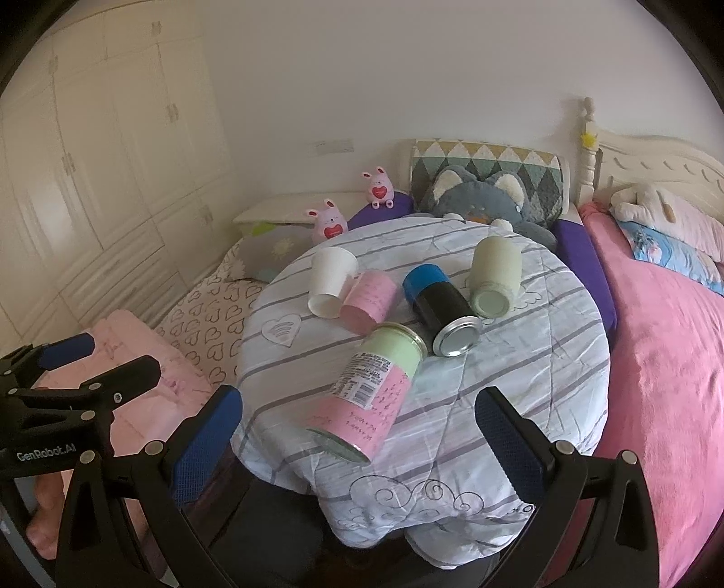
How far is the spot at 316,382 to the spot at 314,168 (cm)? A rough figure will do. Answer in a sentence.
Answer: A string stretched from the spot at 316,382 to the spot at 314,168 would measure 158 centimeters.
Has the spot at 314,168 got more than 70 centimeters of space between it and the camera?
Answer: yes
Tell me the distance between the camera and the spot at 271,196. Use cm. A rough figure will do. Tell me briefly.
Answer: The spot at 271,196 sits 184 centimeters from the camera.
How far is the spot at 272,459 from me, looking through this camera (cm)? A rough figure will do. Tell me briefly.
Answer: The depth at the spot at 272,459 is 32 centimeters.
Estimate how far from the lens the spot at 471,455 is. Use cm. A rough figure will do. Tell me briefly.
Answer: The spot at 471,455 sits 21 centimeters from the camera.
